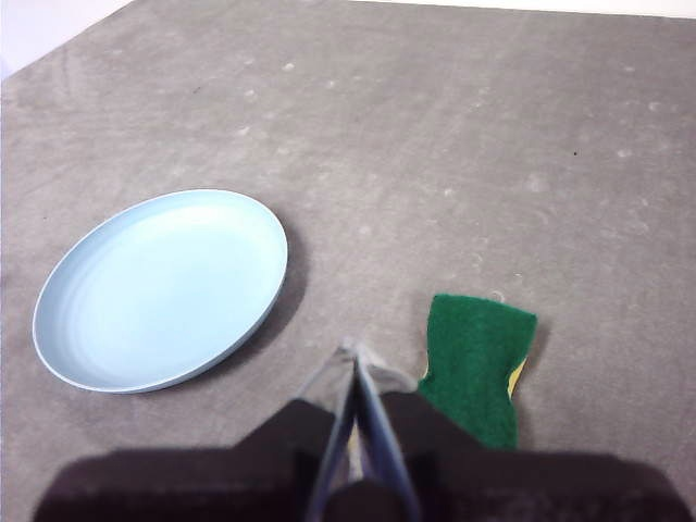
The cloth located at (x=476, y=368) lies at a distance from the point at (x=136, y=238) of about 32.6 cm.
The distance between the camera and the point at (x=74, y=303) comes out to 40.6 cm.
The point at (x=153, y=291) lies at a distance from the point at (x=586, y=152) of about 40.1 cm.
Relative to the camera, the cloth located at (x=476, y=368) sits at a depth of 28.8 cm.
Between the point at (x=153, y=291) and the point at (x=82, y=152), the more distant from the lens is the point at (x=82, y=152).
Measured point to point, the point at (x=78, y=408) and the point at (x=82, y=152) are 34.4 cm apart.
The point at (x=136, y=238) lies at roughly 44.9 cm from the camera.
The Euclidean distance from the point at (x=36, y=389) to the point at (x=74, y=303) measures 7.3 cm.
